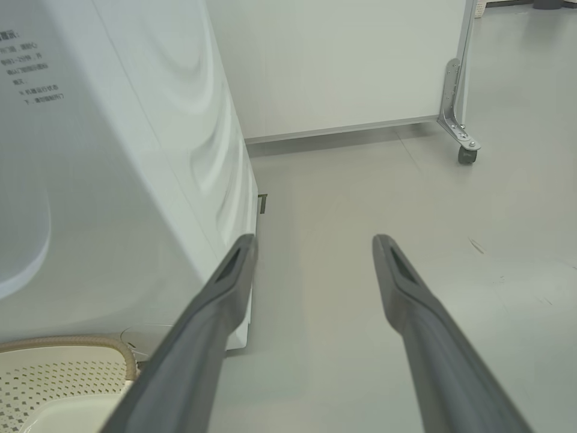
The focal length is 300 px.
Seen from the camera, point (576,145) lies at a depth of 79.8 centimetres.
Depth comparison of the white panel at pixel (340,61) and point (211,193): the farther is the white panel at pixel (340,61).
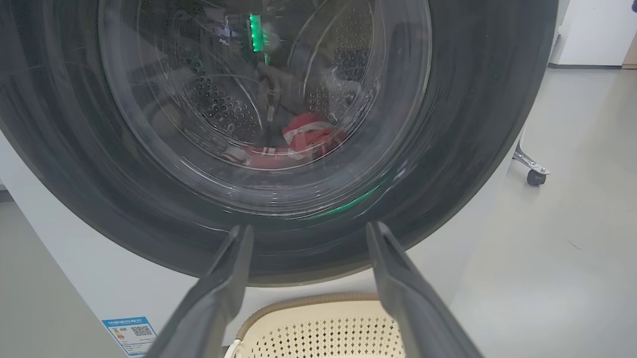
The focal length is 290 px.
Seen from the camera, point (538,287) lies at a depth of 77.6 centimetres.
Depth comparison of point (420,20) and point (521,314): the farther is point (521,314).
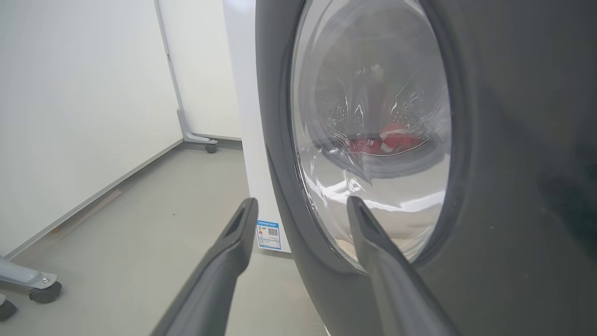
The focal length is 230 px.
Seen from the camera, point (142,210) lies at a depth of 66.1 centimetres.
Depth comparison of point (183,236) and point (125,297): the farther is point (183,236).
